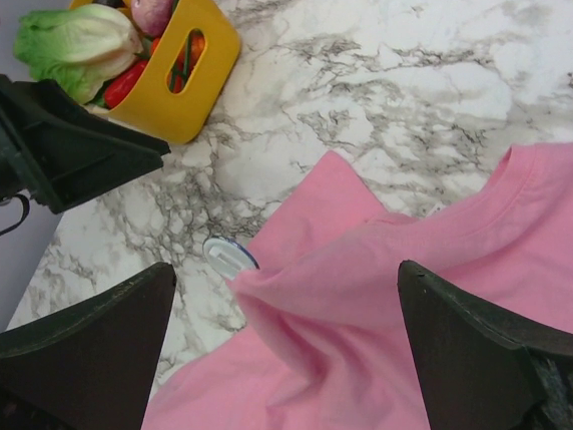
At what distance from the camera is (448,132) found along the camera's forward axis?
1.127 feet

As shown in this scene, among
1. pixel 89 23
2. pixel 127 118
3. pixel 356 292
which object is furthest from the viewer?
pixel 89 23

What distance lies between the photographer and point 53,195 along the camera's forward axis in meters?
0.290

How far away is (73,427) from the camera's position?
0.084m

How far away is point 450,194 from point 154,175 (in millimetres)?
410

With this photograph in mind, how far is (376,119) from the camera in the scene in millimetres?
390

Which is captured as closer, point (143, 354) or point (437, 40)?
point (143, 354)

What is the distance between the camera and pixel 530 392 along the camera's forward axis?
62 mm

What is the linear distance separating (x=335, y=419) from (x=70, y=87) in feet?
1.829

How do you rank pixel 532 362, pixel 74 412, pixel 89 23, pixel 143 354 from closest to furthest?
pixel 532 362 < pixel 74 412 < pixel 143 354 < pixel 89 23

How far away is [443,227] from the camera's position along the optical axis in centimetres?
27.4

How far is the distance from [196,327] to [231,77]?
32.9cm

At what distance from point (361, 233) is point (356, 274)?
0.121 ft

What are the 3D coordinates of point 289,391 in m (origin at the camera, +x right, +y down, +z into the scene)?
(0.002, 0.150, 0.333)

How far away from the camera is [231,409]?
37.8 centimetres

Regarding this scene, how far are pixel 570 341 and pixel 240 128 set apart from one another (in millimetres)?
460

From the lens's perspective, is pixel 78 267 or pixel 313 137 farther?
pixel 78 267

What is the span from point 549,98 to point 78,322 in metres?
0.355

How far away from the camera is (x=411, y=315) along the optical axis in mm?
130

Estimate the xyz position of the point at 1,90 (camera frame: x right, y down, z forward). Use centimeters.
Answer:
(-19.0, -8.3, 26.6)

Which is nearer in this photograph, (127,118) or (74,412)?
(74,412)

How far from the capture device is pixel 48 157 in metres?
0.291

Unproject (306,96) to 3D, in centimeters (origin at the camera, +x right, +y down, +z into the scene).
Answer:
(2.3, -13.6, 45.3)
